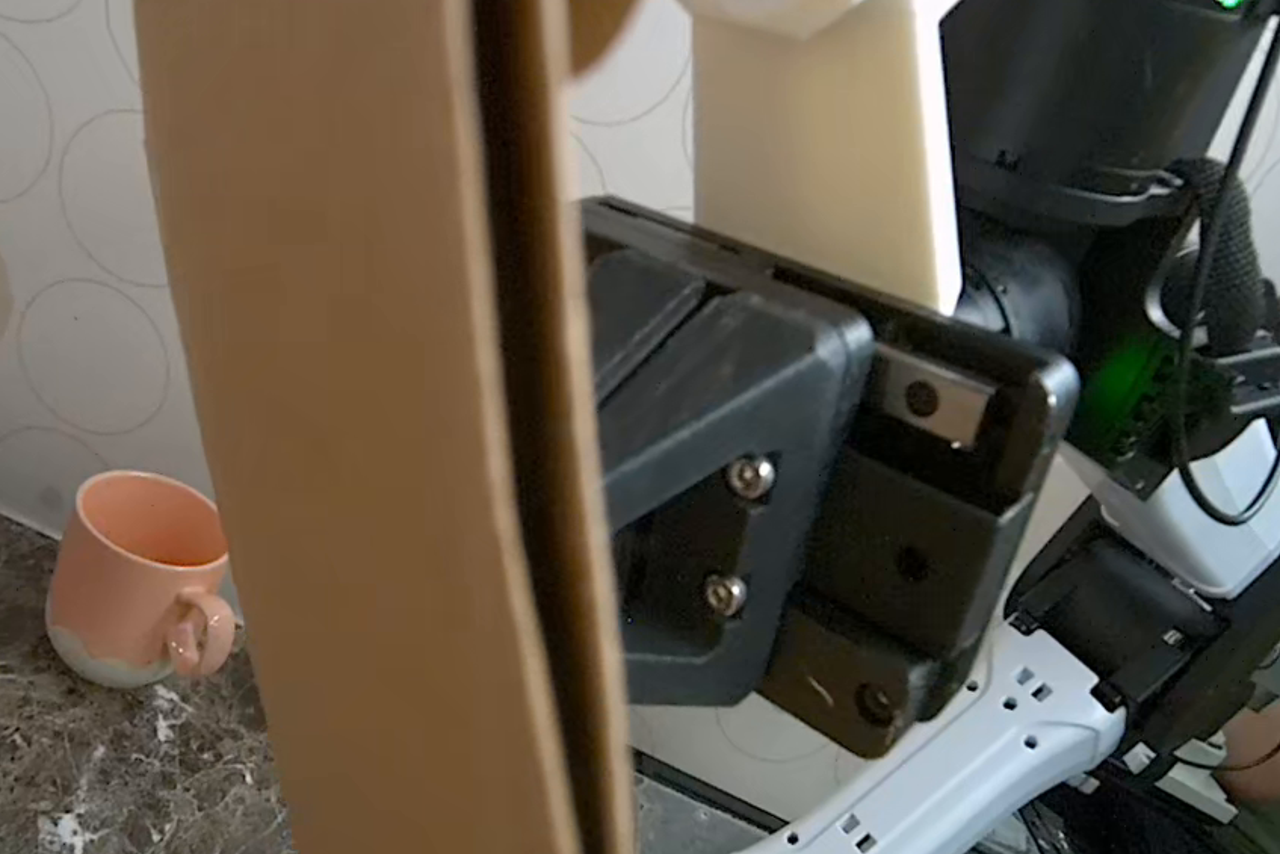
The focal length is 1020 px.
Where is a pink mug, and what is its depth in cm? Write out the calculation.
Position in the image: (141, 620)
Opposite edges: (121, 471), (151, 682)
Span in the image = √((151 - 121)² + (682 - 471)²) = 213 px
Real span ≈ 11.7 cm
Depth = focal length · real span / span in the image = 1020 · 11.7 / 213 = 56.0 cm
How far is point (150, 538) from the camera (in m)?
0.613
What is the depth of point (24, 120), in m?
0.641
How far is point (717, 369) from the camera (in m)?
0.150
